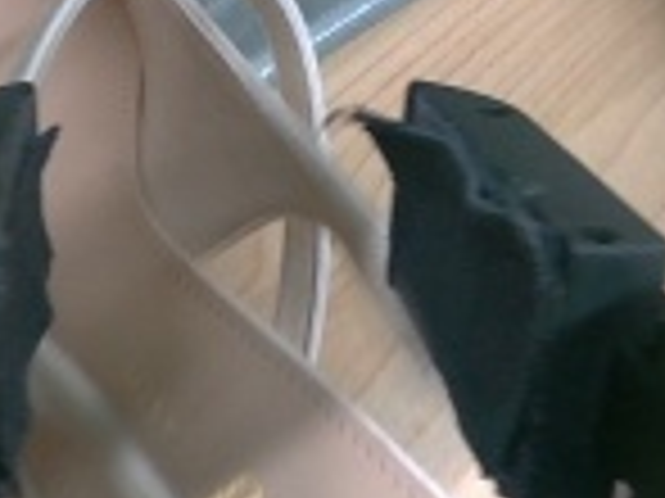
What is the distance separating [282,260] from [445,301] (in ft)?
0.341

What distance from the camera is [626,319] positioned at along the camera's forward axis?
8.7cm

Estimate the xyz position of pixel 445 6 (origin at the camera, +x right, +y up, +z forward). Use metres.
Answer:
(0.026, 0.058, 0.239)

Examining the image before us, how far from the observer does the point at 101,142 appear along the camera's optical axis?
172 millimetres

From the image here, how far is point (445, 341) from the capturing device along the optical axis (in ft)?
0.343

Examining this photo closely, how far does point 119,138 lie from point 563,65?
11.7 centimetres

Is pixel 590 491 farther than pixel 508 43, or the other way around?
pixel 508 43

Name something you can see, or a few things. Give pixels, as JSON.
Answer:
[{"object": "shoe", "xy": [147, 328]}]

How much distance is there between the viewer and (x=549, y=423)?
0.296 ft

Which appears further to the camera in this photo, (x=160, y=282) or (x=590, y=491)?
(x=160, y=282)

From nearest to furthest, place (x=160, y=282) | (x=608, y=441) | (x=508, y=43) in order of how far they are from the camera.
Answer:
(x=608, y=441) < (x=160, y=282) < (x=508, y=43)

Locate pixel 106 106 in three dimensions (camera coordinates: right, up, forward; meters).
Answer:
(-0.041, 0.025, 0.171)

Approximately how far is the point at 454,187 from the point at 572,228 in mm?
15

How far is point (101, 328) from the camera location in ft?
0.539

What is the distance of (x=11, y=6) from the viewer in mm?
177

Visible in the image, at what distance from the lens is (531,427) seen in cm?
9.1

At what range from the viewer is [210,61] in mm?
155

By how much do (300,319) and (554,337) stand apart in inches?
4.58
